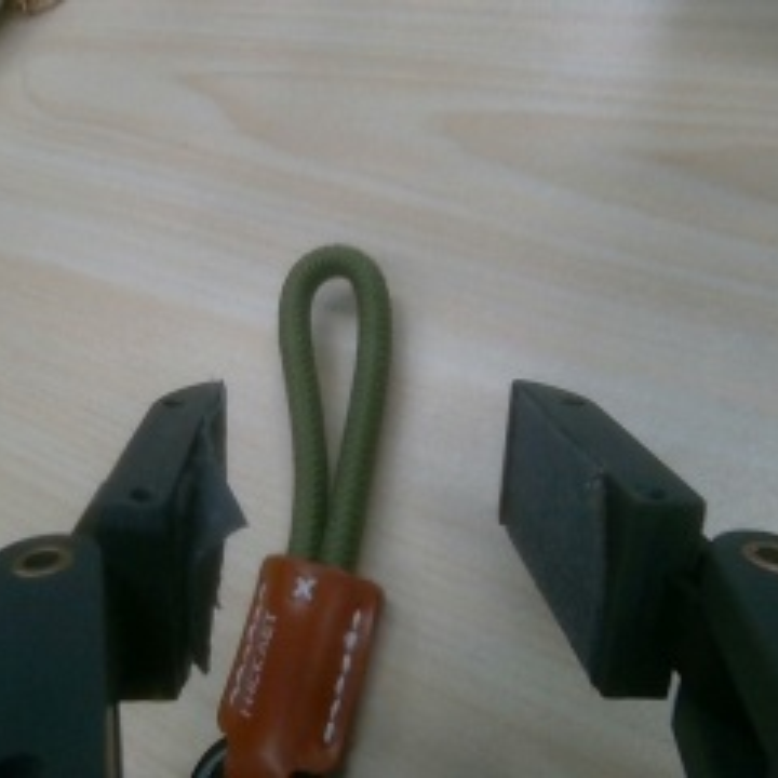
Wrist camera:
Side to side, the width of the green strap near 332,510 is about 20mm.
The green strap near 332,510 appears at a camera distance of 139mm.
